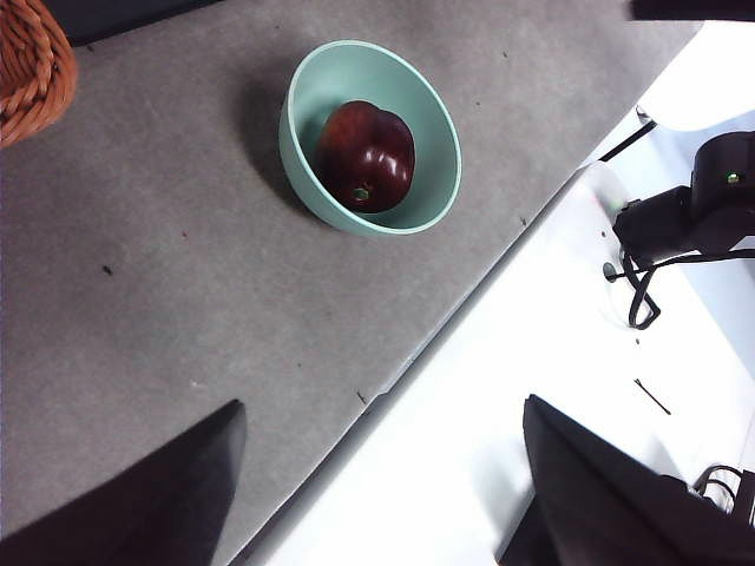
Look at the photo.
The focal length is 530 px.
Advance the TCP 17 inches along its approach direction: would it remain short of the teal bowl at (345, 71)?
Nope.
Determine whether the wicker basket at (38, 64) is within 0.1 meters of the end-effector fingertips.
Nope.
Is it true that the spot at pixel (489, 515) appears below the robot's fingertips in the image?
Yep.
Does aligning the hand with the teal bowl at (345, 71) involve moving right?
Nope.
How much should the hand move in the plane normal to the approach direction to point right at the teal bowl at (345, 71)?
Left: 1.1 inches and up: 3.1 inches.
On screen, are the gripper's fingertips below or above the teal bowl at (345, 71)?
Below.
